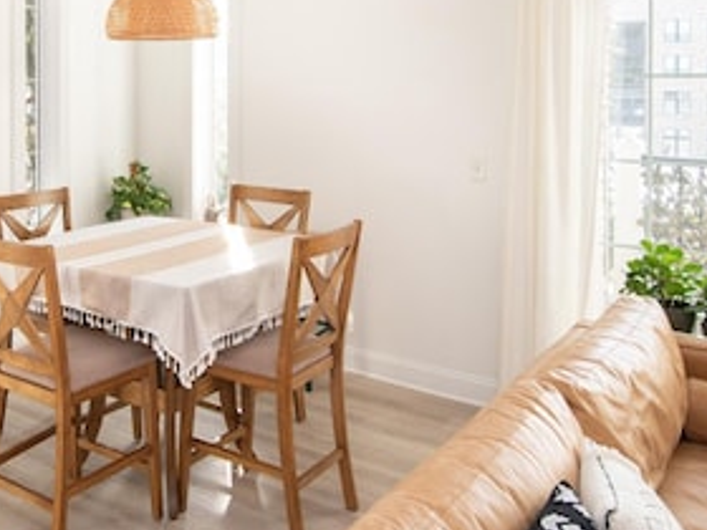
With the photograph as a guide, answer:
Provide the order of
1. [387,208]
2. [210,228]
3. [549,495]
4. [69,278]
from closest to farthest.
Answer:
[549,495], [69,278], [210,228], [387,208]

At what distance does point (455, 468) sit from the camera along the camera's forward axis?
175cm

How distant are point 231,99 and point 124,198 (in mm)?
839

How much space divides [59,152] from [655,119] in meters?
3.01

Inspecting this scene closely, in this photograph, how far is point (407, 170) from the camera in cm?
452

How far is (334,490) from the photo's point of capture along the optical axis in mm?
3478

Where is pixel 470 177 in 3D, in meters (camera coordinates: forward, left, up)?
(4.36, -0.53, 0.42)

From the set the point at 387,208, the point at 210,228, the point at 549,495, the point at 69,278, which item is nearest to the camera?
the point at 549,495

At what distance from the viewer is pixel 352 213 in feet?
15.4

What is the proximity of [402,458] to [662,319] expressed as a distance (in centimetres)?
122

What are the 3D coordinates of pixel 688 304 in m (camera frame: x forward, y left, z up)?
(3.74, -1.24, -0.13)

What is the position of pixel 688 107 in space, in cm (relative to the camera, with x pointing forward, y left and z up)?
(402, -136, 68)

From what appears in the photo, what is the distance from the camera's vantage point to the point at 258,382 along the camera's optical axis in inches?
118

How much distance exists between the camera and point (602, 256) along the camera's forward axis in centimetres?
414

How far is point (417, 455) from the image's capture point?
385 cm

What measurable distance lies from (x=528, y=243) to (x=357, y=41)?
1321 mm

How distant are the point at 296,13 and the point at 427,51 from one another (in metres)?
0.77

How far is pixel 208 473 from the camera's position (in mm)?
3538

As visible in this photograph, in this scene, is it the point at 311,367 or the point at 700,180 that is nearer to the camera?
the point at 311,367

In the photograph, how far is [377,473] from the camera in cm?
365

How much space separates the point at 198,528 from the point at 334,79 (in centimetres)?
245

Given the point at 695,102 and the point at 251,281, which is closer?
the point at 251,281

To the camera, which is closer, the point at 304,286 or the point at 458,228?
the point at 304,286
